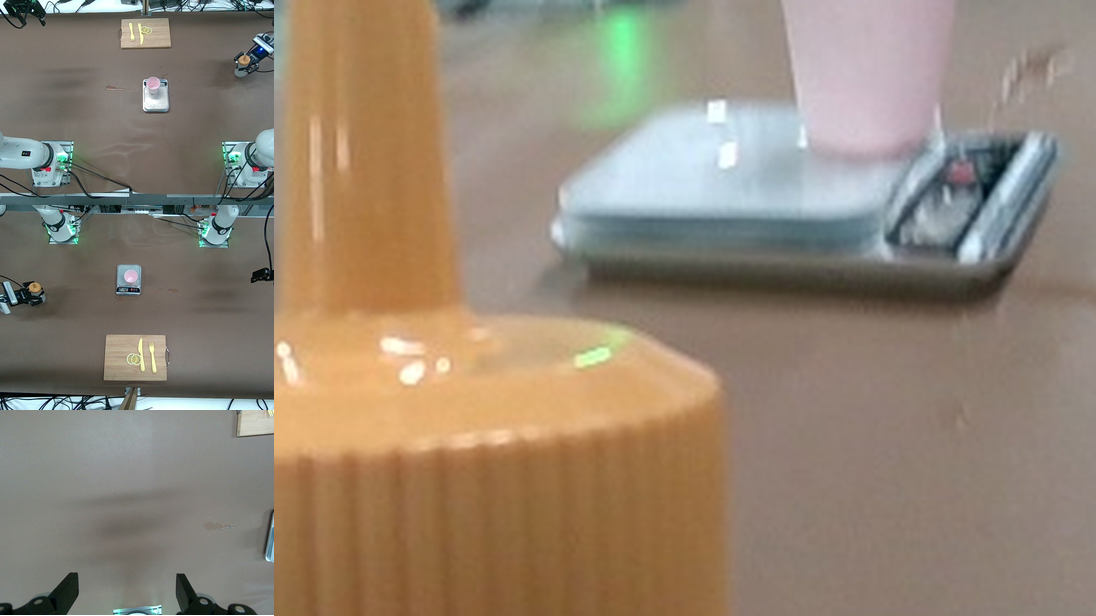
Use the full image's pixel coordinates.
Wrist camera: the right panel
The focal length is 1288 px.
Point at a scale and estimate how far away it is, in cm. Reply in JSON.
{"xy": [808, 197], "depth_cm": 52.6}
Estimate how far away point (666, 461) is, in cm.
7.7
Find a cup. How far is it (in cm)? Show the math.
Pixel: (872, 38)
Endpoints: (789, 40), (951, 40)
Size in the image = 951 - 789 = 162 px
Physical size ≈ 6.7 cm
Depth = focal length * physical size / size in the image = 1288 * 6.7 / 162 = 53.3 cm
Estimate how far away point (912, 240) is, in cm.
50.9
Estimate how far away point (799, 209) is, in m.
0.517
